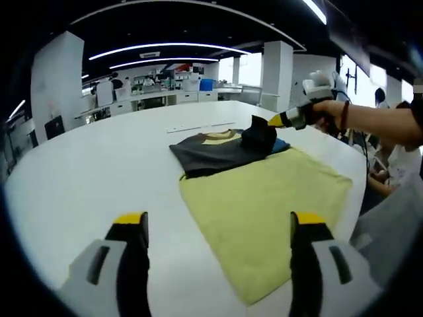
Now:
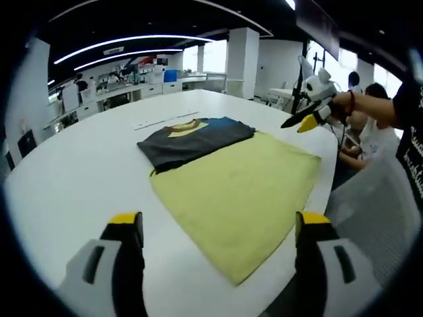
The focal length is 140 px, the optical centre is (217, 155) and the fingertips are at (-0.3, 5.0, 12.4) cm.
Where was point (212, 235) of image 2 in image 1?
[235, 250]
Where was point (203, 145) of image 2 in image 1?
[238, 156]
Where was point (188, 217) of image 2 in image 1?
[213, 229]
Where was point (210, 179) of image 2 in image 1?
[242, 191]
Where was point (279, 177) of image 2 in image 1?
[311, 196]
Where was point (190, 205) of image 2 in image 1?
[218, 216]
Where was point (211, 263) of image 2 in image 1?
[227, 279]
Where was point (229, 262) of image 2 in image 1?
[246, 281]
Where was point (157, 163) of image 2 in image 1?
[189, 168]
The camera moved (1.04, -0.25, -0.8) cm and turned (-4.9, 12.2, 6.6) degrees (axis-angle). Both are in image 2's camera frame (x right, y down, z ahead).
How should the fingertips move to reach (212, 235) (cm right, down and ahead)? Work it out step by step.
Match in image 1: (235, 250)
Lens distortion: too large to triangulate
Depth ≈ 16.9 cm
Right of the camera ≈ -0.7 cm
Down from the camera ≈ 11.0 cm
Offset = (right, down, depth) - fingertips = (-0.7, 11.0, 16.9) - (-0.3, 5.0, 12.4) = (-0.4, 6.0, 4.5) cm
Between the fingers? no
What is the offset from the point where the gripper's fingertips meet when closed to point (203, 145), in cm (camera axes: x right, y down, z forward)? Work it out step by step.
Match in image 1: (238, 156)
Lens distortion: small
With the camera's turn undone = (238, 156) rotated by (4.9, -12.2, -6.6) degrees = (207, 143)
Parallax in x = 207 - 203 = 4 px, too small to triangulate
Depth ≈ 35.4 cm
Right of the camera = (x - centre x) × depth / focal length = (203 - 217) × 35.4 / 140 = -3.5 cm
Down from the camera = (y - centre y) × depth / focal length = (145 - 155) × 35.4 / 140 = -2.5 cm
Offset = (right, down, depth) - fingertips = (-3.5, -2.5, 35.4) - (-0.3, 5.0, 12.4) = (-3.2, -7.5, 23.0) cm
Between the fingers? no
